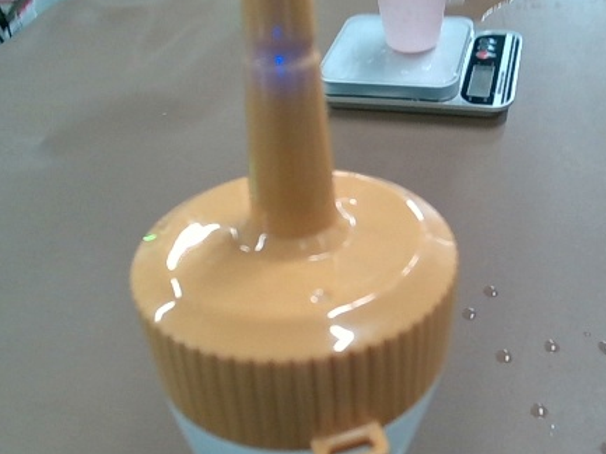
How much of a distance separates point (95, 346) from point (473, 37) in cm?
49.1

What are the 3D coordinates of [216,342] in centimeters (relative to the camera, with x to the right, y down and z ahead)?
(-1.1, 1.5, 6.9)

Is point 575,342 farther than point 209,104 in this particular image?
No

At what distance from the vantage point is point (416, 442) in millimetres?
317

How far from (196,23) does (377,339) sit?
0.79 meters

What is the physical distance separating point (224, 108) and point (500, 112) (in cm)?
29.5

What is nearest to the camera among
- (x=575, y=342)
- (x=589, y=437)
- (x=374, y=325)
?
(x=374, y=325)

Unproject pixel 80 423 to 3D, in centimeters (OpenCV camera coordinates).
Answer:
(-14.9, 13.2, 37.2)

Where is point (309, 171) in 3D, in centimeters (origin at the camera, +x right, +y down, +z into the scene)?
(0.1, -0.8, 8.0)

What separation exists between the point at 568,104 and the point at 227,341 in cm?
54.6

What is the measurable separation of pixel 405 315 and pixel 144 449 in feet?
1.08

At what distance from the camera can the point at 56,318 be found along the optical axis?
44.3cm

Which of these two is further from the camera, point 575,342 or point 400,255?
point 575,342

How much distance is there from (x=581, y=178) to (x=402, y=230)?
0.43 meters

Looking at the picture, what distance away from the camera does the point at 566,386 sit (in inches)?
12.66

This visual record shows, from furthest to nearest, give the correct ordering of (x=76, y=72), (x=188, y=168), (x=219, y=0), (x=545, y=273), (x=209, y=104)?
(x=219, y=0), (x=76, y=72), (x=209, y=104), (x=188, y=168), (x=545, y=273)

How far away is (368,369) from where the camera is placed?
6.9 cm

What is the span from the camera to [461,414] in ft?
1.06

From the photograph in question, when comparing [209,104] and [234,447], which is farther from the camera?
[209,104]

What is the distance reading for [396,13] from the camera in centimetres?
53.2

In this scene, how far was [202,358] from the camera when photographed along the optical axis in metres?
0.07

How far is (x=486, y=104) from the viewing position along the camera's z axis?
0.51m

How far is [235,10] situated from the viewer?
0.79m
